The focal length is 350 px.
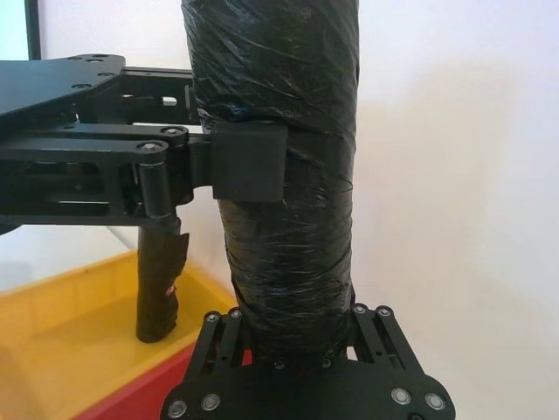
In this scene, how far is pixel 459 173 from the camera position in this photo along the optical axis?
259 millimetres

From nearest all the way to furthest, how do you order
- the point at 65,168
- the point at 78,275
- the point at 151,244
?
1. the point at 65,168
2. the point at 151,244
3. the point at 78,275

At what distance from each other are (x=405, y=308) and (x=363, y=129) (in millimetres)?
164

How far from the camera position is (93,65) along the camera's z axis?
11.7cm

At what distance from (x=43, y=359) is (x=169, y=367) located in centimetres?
16.3

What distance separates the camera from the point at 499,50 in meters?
0.229

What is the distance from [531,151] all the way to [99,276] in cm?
46.4

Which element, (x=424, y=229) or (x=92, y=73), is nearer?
(x=92, y=73)

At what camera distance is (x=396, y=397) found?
0.099 metres

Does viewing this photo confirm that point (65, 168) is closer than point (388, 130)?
Yes

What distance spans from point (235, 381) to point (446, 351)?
0.253 metres

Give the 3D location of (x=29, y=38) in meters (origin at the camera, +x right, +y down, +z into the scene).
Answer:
(-0.506, -0.345, 0.689)

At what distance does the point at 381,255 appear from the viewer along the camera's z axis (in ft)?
1.025

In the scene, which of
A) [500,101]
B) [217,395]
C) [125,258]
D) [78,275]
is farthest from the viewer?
[125,258]

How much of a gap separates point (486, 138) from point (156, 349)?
0.407 metres

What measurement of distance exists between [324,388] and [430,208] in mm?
213

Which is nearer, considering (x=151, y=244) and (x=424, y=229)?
(x=424, y=229)

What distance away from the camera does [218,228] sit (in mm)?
440

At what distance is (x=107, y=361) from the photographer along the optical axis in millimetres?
388

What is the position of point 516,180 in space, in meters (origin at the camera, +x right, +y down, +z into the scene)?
(0.165, -0.020, 0.238)

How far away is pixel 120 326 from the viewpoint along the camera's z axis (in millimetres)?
433

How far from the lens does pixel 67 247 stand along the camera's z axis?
1.824 ft

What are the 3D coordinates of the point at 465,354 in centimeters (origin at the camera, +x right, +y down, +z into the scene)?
(15.5, 12.1, 28.4)
